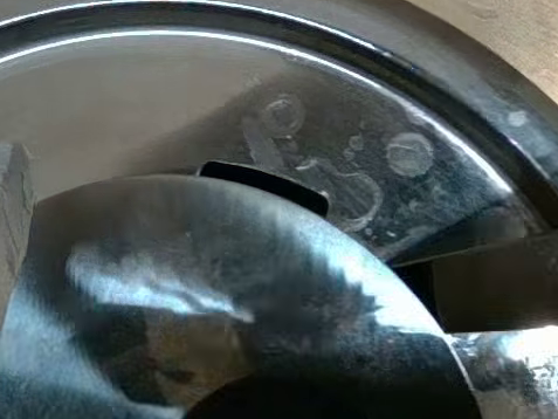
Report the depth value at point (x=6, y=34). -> 16.6 centimeters
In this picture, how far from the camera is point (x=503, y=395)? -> 14.9 centimeters
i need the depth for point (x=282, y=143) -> 16.4 centimeters
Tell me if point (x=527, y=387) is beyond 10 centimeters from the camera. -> yes
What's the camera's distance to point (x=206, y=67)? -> 16.6 centimeters
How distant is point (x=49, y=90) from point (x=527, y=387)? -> 11.9 centimeters
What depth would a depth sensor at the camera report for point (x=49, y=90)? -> 16.7 centimeters
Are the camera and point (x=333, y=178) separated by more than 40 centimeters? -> no
